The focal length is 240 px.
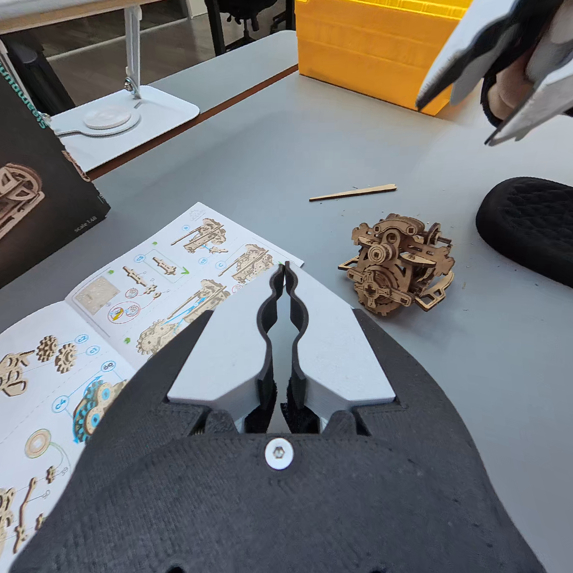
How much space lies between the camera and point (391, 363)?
7.4cm

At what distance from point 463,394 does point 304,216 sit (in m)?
0.204

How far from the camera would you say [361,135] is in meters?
0.344

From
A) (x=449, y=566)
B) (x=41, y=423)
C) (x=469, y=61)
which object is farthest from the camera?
(x=41, y=423)

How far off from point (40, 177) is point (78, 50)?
4.255 m

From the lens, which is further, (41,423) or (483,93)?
(483,93)

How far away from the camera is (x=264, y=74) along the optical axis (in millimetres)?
457

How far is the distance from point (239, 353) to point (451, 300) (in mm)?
202

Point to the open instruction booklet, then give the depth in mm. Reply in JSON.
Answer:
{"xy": [124, 294], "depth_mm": 204}

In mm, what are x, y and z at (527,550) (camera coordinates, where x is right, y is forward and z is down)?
(42, 41, 46)

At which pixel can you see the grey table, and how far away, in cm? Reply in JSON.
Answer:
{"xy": [310, 149], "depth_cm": 32.6}

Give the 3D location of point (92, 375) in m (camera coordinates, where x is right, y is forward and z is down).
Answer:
(-0.135, 0.167, 0.062)

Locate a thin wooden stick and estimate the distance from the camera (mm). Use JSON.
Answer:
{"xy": [353, 192], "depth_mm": 274}

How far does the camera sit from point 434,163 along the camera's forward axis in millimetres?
310

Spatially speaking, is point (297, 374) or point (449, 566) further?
point (297, 374)

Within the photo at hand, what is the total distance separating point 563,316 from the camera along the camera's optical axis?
198mm

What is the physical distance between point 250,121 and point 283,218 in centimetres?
21.0

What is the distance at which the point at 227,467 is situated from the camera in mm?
48

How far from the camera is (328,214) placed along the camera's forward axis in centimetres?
26.0

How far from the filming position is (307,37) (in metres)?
0.401
